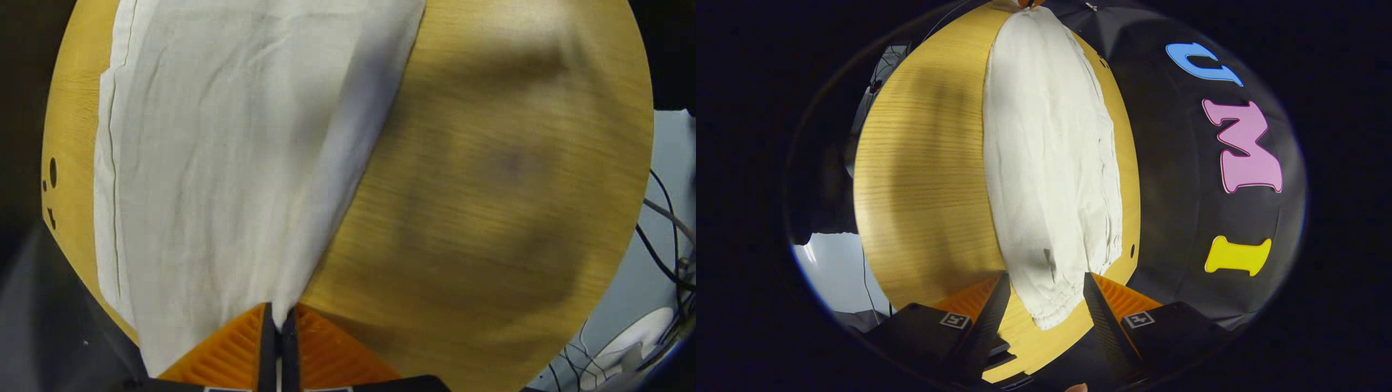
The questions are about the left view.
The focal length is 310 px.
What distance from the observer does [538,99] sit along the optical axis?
0.092 m

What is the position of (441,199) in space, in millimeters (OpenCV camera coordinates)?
(36, 2, 113)

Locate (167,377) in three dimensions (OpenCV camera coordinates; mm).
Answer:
(-53, 70, 71)

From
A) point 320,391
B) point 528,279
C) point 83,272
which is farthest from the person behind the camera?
point 83,272

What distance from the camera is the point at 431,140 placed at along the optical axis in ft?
0.365

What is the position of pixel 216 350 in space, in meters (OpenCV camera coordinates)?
(-0.045, 0.068, 0.094)

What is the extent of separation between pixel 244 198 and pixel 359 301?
0.267 feet

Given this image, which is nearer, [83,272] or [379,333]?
[379,333]

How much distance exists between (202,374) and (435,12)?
17.4 cm

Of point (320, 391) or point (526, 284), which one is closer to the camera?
point (320, 391)

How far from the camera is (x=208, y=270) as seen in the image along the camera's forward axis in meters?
0.165

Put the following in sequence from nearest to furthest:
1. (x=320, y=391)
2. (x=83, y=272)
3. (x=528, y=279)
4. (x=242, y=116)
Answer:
1. (x=320, y=391)
2. (x=528, y=279)
3. (x=242, y=116)
4. (x=83, y=272)

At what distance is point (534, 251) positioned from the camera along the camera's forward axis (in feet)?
0.329

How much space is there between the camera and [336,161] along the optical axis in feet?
0.402

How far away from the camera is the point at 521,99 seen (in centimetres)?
9.4

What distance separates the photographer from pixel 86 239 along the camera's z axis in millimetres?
276

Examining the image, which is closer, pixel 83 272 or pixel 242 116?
pixel 242 116

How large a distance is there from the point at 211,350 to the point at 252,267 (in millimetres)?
65

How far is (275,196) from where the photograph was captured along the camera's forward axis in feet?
0.468

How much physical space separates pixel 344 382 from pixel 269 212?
96 millimetres

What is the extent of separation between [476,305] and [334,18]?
0.152 metres

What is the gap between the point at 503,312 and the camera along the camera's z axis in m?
0.107

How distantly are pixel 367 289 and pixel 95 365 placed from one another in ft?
2.015
